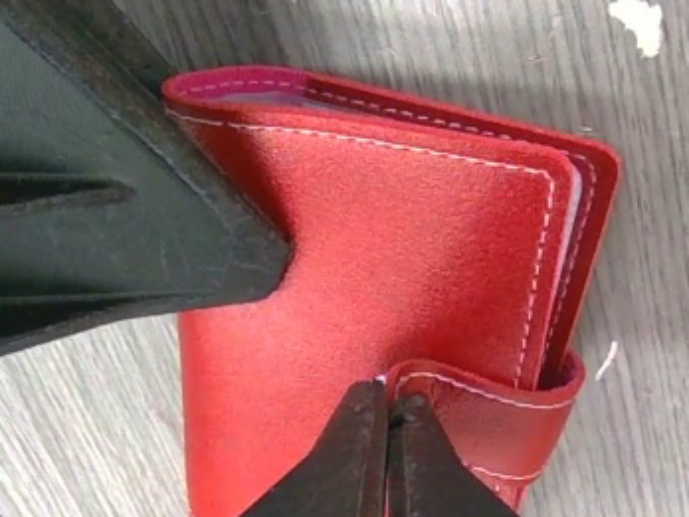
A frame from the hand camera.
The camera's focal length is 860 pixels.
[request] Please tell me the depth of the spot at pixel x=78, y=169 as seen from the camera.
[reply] Approximately 12.2 centimeters.
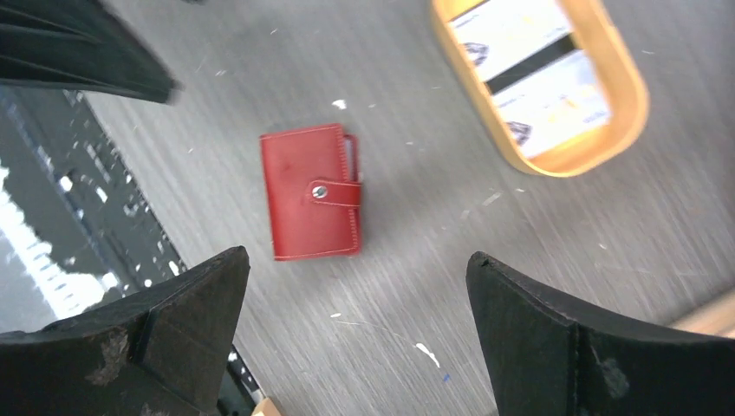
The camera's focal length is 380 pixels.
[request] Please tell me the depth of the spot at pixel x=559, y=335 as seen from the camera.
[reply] Approximately 8.0 centimeters.
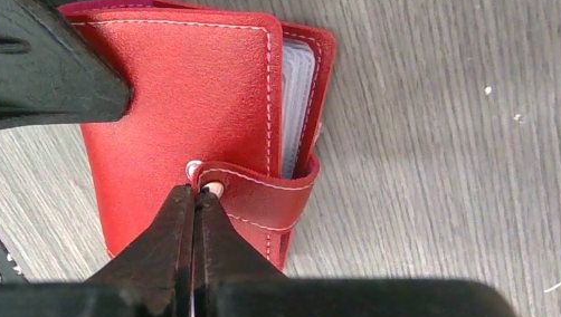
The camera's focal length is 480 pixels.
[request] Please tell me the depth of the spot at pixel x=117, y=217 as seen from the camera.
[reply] Approximately 16.7 centimeters.
